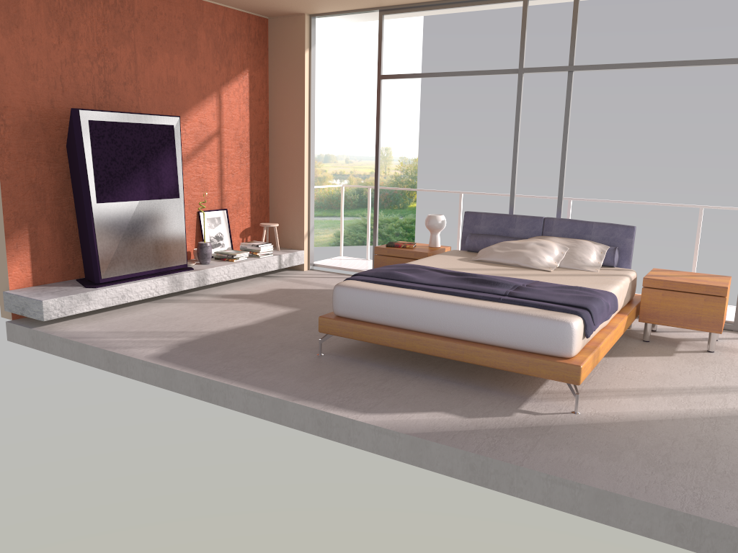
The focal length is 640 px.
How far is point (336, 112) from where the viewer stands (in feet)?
82.4

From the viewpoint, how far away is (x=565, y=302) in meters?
4.26

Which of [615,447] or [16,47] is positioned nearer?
[615,447]

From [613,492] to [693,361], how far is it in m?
2.45

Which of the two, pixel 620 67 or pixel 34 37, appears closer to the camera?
pixel 34 37

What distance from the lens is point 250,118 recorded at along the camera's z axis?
793cm

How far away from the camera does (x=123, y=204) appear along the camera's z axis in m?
5.99

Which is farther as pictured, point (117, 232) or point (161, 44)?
point (161, 44)

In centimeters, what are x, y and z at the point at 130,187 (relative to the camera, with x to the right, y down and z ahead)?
(-226, -84, 604)

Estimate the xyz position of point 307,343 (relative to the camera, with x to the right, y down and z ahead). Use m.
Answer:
(-0.50, 0.55, 5.20)

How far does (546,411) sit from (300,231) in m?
4.92

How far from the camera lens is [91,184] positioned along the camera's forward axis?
5.69 m

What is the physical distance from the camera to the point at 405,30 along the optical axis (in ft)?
83.2

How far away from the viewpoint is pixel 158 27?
6.62 m

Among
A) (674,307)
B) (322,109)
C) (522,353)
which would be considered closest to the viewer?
(522,353)

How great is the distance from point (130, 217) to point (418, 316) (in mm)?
3183

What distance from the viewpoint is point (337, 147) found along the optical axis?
25393 millimetres

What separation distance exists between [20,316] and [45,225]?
33.5 inches

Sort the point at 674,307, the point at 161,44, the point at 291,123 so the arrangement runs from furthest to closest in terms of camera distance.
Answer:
the point at 291,123 → the point at 161,44 → the point at 674,307

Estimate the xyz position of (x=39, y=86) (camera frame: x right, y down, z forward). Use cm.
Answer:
(-290, -168, 563)

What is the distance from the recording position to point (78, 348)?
5.11 metres

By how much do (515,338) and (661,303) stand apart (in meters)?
1.94

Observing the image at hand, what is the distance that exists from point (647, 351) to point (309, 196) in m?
4.55
